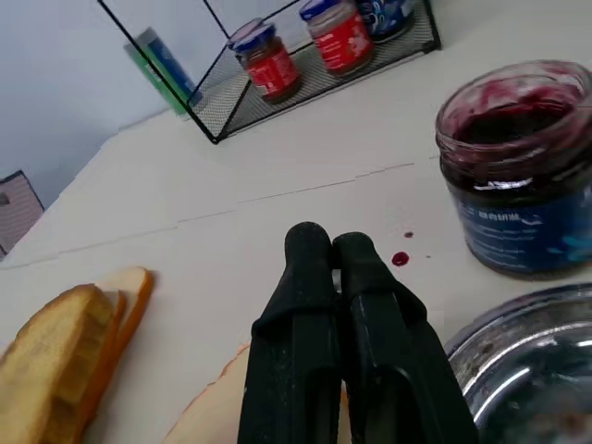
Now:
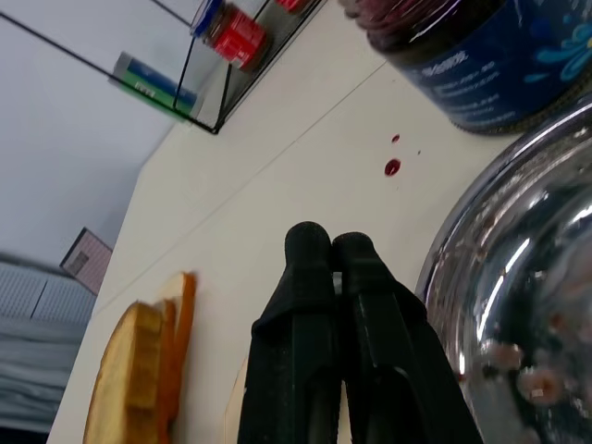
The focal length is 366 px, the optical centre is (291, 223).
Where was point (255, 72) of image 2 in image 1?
[276, 106]
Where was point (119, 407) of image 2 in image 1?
[41, 395]
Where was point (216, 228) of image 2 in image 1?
[193, 237]
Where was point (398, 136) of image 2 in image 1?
[411, 234]
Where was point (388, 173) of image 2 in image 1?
[394, 262]
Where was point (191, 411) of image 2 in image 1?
[116, 419]
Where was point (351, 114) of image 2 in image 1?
[369, 193]
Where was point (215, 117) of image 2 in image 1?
[219, 126]
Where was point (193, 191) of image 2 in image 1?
[173, 188]
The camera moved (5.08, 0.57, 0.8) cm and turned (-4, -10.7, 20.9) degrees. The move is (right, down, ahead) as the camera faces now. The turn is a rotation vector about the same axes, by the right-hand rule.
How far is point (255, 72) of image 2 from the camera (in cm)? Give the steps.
In image 1: (276, 106)
Lens distortion: small
With the camera's turn undone = (276, 106) rotated by (4, 10.7, -20.9) degrees = (297, 79)
Parallax in x = 297 - 255 = 42 px
Pixels from centre = 297 - 291 = 6 px
Depth = (focal length * move right - pixels from centre * move ahead) / parallax = (366 * 5.08 - 6 * 0.8) / 42 = (1859.28 - 4.8) / 42 = 1854.48 / 42 = 44.2 cm
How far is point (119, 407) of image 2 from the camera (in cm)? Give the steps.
In image 1: (41, 395)
Lens distortion: small
With the camera's turn undone = (41, 395) rotated by (4, 10.7, -20.9) degrees = (198, 409)
Parallax in x = 198 - 119 = 79 px
Pixels from centre = 198 - 291 = -93 px
Depth = (focal length * move right - pixels from centre * move ahead) / parallax = (366 * 5.08 - (-93) * 0.8) / 79 = (1859.28 - (-74.4)) / 79 = 1933.68 / 79 = 24.5 cm
